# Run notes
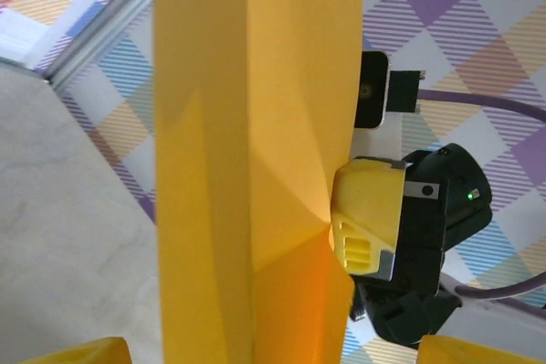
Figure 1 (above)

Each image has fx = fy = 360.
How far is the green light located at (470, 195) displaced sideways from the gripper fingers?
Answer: right by 143 mm
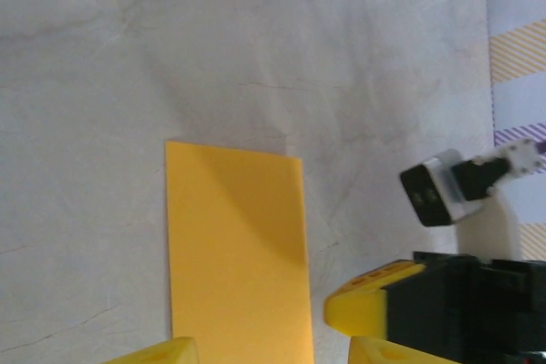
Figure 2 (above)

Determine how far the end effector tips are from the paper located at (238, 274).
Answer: 109 mm
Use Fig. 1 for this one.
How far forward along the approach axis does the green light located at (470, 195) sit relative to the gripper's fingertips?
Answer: 168 mm
